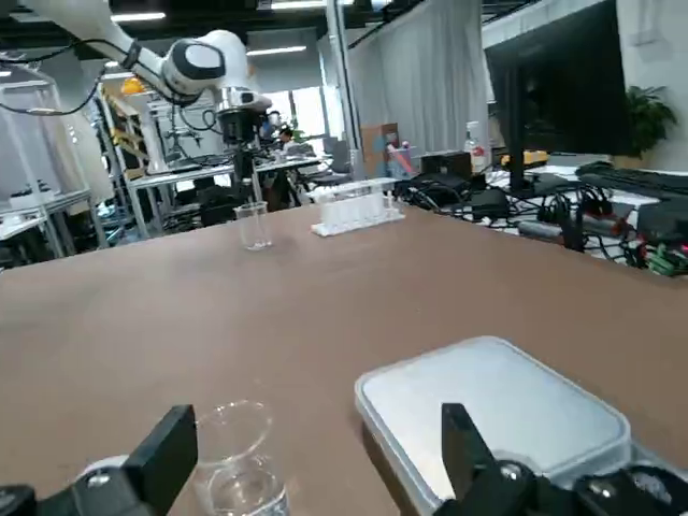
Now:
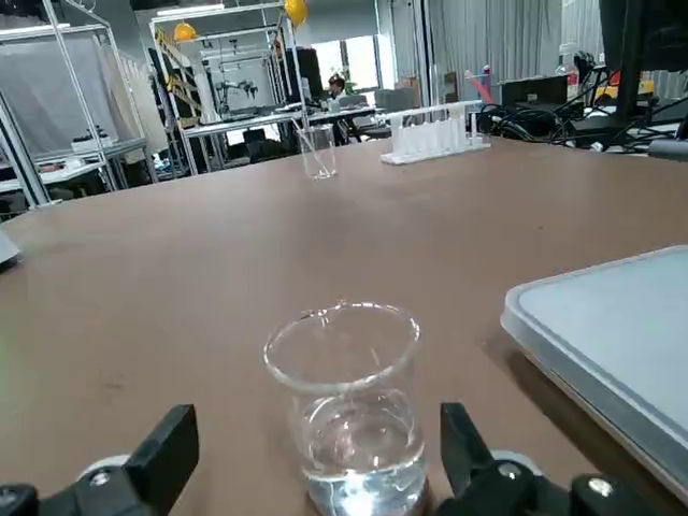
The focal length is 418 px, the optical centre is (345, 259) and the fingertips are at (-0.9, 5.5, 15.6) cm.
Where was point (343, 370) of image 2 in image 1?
[230, 448]
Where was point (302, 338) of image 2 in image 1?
[209, 427]
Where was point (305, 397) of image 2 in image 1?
[206, 470]
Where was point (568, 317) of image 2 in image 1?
[390, 401]
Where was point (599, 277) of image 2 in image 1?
[422, 365]
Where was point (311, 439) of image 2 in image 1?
[211, 497]
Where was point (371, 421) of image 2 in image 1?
[254, 479]
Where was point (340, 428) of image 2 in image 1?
[233, 486]
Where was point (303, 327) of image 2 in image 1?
[209, 420]
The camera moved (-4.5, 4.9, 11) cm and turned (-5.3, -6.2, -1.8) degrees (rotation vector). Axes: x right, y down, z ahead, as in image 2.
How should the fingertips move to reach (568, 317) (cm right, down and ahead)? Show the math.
Match in image 1: (390, 401)
Lens distortion: small
Corrected for the turn = (390, 401) rotated by (5.3, 6.2, 1.8) degrees = (431, 363)
Shift in x = 431 - 568 = -137 px
Pixels from centre = 431 - 345 = 86 px
Depth = (focal length × move right - pixels from centre × move ahead) / shift = (418 × (-4.5) - 86 × 11) / (-137) = (-1881 - 946) / (-137) = -2827 / (-137) = 20.6 cm
Right of the camera = (x - centre x) × depth / focal length = (568 - 345) × 20.6 / 418 = 11.0 cm
Down from the camera = (y - centre y) × depth / focal length = (317 - 259) × 20.6 / 418 = 2.9 cm
Offset = (right, down, depth) - fingertips = (11.0, 2.9, 20.6) - (-0.9, 5.5, 15.6) = (11.9, -2.6, 5.0) cm
Is that point where the fingertips would close? no
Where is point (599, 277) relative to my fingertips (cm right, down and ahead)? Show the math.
Match in image 1: (422, 365)
Lens distortion: small
Corrected for the turn = (422, 365) rotated by (5.3, 6.2, 1.8) degrees = (465, 330)
Shift in x = 465 - 599 = -134 px
Pixels from centre = 465 - 345 = 120 px
Depth = (focal length × move right - pixels from centre × move ahead) / shift = (418 × (-4.5) - 120 × 11) / (-134) = (-1881 - 1320) / (-134) = -3201 / (-134) = 23.9 cm
Right of the camera ≈ 14.7 cm
Down from the camera ≈ 1.0 cm
Offset = (right, down, depth) - fingertips = (14.7, 1.0, 23.9) - (-0.9, 5.5, 15.6) = (15.6, -4.5, 8.3) cm
Is that point where the fingertips would close? no
